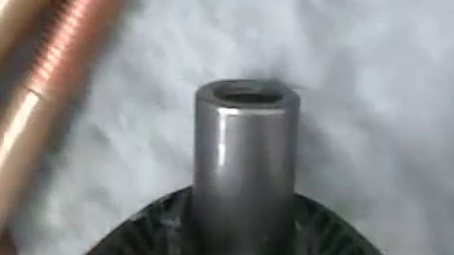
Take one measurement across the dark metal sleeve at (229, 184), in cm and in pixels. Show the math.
Actual size ≈ 1.8 cm
Edges: (194, 183), (294, 186)
Size in pixels = √((294 - 194)² + (186 - 183)²) = 100 px
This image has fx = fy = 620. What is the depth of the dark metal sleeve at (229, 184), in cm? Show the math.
Depth = focal length · actual size / size in pixels = 620 · 1.8 / 100 = 11.2 cm
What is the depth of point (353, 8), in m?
0.119
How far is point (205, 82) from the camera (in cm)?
12.2
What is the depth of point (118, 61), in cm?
12.0
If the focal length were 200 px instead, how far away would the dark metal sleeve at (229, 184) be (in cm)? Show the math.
Depth = focal length · actual size / size in pixels = 200 · 1.8 / 100 = 3.6 cm
